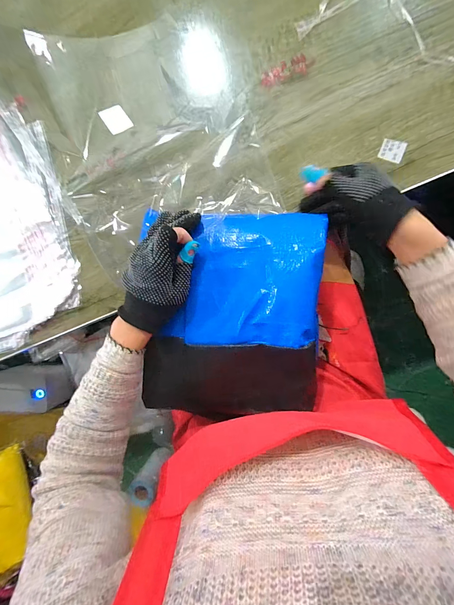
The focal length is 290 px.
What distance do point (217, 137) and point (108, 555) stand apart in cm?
48.0

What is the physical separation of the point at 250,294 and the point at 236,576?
0.244 m

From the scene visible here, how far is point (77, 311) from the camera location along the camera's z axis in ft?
1.519

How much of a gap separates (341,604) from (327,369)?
0.319 meters

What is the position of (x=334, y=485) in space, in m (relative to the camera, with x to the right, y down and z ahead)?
(0.081, 0.137, 0.214)

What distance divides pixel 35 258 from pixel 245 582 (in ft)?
1.638

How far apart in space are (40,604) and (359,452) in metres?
0.254

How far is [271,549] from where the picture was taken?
0.176 m

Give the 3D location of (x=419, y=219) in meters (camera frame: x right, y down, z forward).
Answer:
(0.196, -0.085, 0.292)

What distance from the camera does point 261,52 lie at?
401mm

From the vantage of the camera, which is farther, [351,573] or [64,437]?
[64,437]

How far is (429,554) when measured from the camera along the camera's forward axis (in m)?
0.160

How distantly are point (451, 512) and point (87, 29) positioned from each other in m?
0.696

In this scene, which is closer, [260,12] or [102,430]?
[102,430]

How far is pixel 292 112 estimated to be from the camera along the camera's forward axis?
397 mm

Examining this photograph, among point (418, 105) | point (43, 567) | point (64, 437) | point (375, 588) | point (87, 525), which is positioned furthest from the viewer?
point (418, 105)

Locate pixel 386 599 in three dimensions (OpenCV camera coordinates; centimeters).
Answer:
(8.0, 14.8, 14.3)

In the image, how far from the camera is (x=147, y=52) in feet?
1.390

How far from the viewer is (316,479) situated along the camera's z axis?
22.3 centimetres

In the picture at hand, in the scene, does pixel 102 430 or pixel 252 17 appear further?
pixel 252 17

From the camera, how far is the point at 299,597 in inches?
5.91

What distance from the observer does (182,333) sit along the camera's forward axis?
362 millimetres

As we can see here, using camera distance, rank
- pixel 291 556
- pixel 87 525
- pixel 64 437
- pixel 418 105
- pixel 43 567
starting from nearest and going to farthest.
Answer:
pixel 291 556
pixel 43 567
pixel 87 525
pixel 64 437
pixel 418 105
